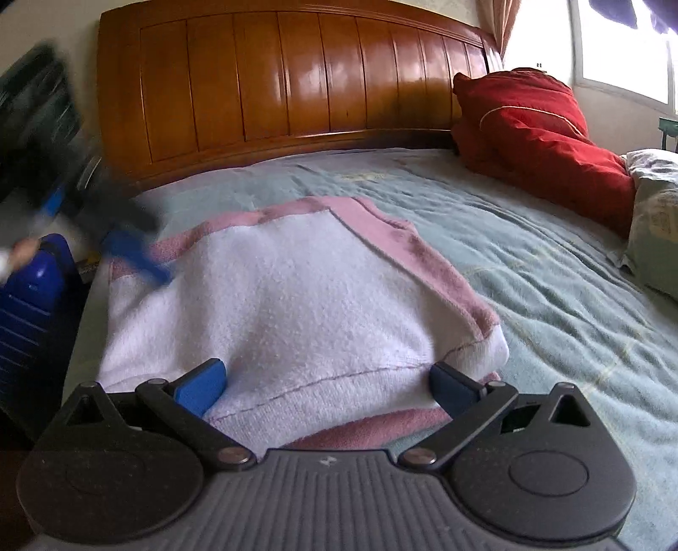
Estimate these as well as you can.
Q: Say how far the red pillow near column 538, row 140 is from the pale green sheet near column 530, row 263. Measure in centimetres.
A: ~42.1 centimetres.
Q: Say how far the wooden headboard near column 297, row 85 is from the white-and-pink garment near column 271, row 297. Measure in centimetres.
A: ~77.8 centimetres.
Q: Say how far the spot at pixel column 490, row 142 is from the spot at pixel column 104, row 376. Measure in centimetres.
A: ~81.4 centimetres.
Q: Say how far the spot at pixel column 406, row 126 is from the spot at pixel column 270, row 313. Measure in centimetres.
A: ~97.0 centimetres.
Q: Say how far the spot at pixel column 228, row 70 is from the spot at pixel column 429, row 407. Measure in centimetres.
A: ~84.3 centimetres.
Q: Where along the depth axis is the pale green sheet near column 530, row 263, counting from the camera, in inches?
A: ~11.9 inches.
